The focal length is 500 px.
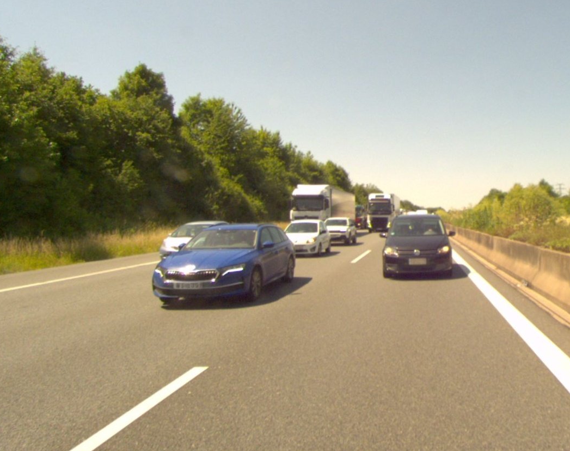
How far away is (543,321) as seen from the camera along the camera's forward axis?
682 cm

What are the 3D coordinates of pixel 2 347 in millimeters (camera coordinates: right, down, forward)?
(-3658, 1680, 8254)

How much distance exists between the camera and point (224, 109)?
57859mm

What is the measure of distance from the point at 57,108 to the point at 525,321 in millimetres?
31796

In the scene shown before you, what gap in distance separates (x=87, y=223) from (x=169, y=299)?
74.4 feet

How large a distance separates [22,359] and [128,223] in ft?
88.8

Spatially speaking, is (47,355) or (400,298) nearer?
(47,355)

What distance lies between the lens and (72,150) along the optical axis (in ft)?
106

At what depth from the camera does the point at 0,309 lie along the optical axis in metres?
11.8

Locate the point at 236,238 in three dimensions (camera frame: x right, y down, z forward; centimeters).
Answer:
(-84, 27, 1096)

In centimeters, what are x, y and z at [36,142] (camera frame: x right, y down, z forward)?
(-929, -333, 2342)

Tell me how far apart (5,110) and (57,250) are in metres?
6.10

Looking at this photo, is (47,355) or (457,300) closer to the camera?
(47,355)

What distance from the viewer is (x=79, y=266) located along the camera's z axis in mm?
20923

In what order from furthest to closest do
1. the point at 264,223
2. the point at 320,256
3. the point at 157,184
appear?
1. the point at 264,223
2. the point at 157,184
3. the point at 320,256

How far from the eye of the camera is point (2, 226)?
88.2 ft

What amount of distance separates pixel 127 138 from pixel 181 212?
643 cm

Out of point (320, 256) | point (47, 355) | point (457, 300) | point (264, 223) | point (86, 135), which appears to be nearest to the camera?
point (47, 355)

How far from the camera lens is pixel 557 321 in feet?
22.6

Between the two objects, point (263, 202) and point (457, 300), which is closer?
point (457, 300)

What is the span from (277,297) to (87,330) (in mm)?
3544

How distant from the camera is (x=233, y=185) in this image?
4767cm

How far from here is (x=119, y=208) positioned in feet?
115
